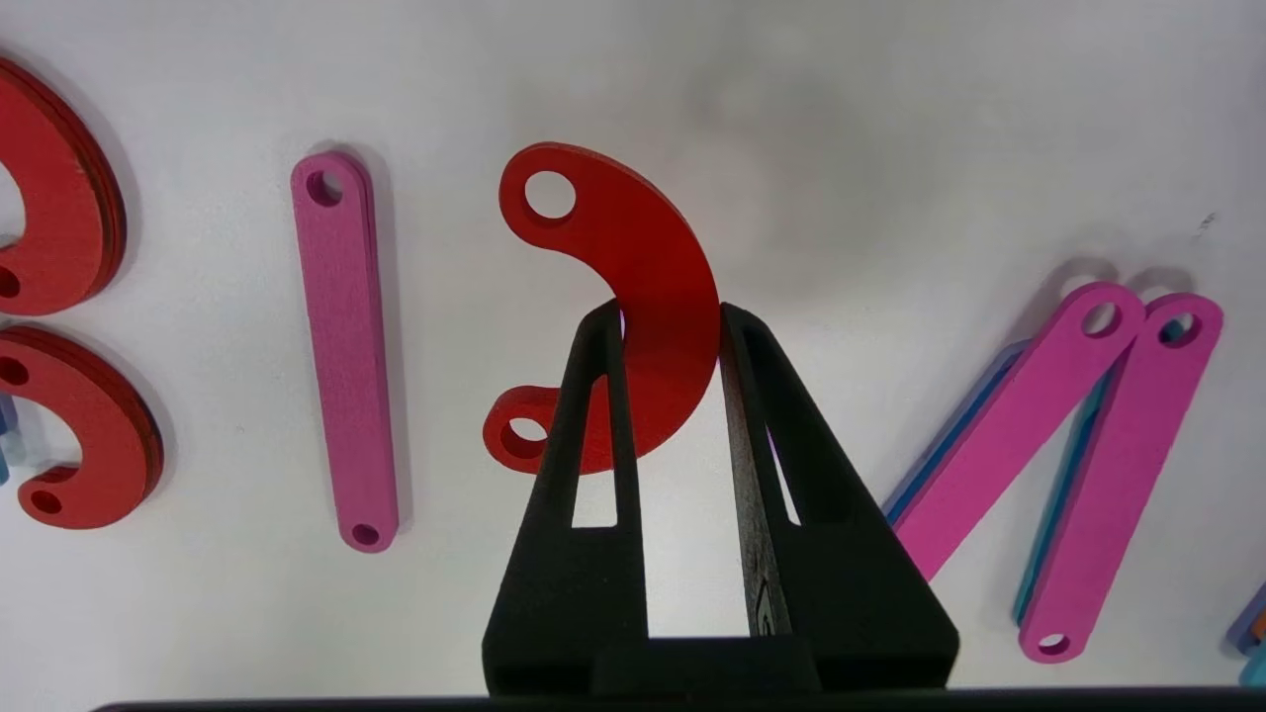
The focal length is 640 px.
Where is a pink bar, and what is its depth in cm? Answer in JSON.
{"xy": [331, 216], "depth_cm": 16.3}
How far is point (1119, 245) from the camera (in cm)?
16.1
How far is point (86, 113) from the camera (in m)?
0.163
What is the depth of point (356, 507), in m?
0.203
